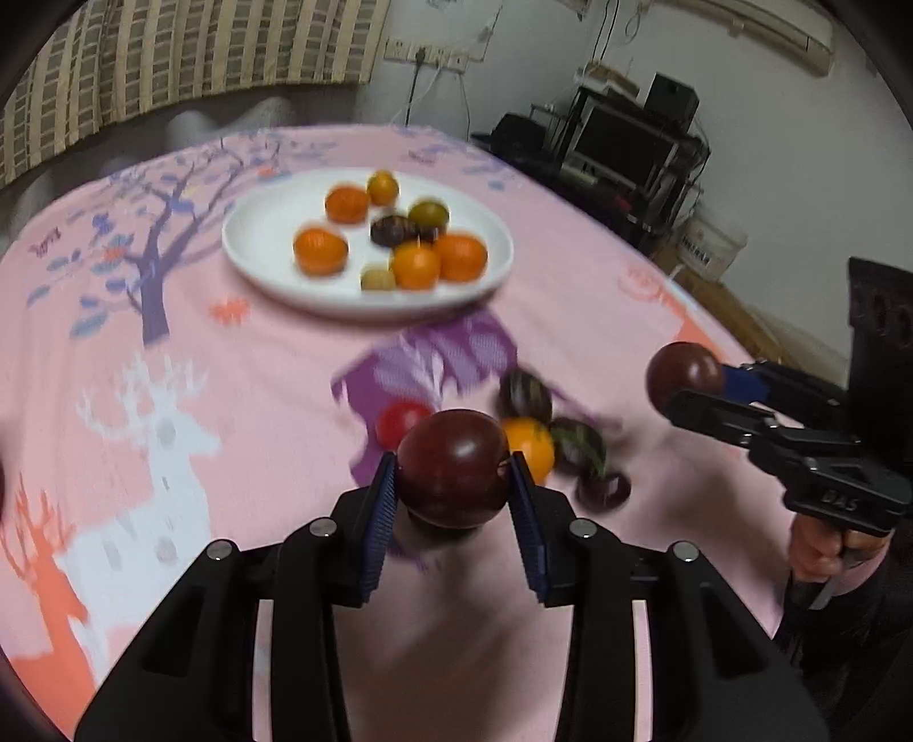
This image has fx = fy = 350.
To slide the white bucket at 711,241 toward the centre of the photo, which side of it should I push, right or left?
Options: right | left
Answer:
right
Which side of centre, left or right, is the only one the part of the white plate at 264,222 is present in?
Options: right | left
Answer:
left
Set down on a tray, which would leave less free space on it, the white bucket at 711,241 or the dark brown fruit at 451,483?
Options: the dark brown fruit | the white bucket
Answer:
the white bucket
